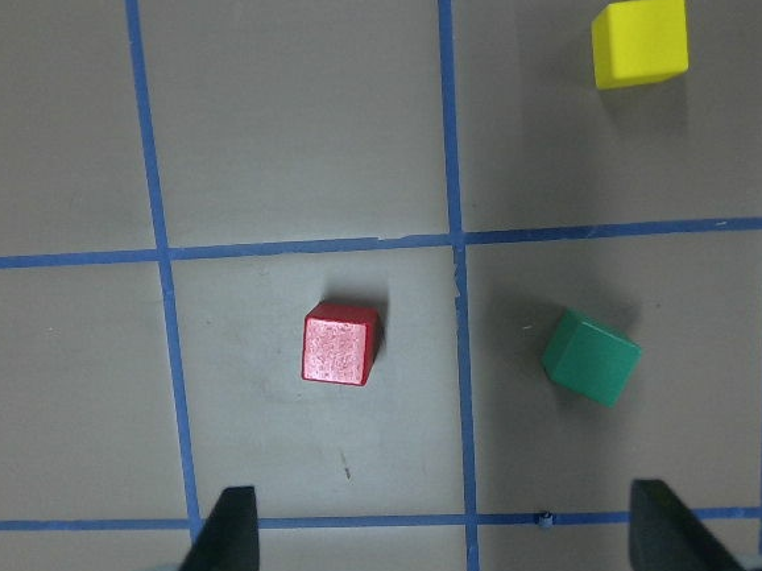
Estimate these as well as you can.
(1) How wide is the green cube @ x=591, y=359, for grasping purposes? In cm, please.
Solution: 6.1 cm.
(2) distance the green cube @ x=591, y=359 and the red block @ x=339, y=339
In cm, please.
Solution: 18.3 cm.
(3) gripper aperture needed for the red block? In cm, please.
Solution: 5.3 cm.
